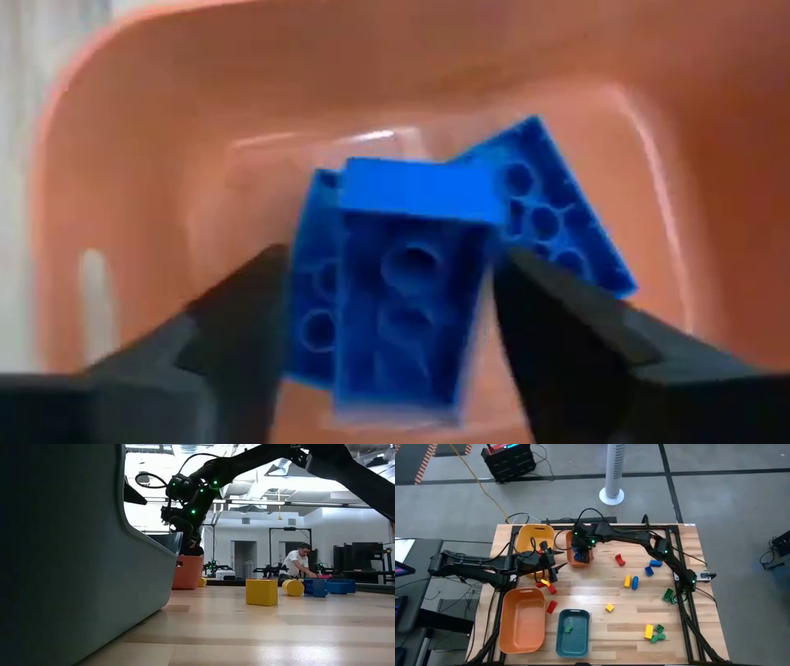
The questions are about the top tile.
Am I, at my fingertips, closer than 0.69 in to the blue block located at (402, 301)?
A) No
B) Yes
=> B)
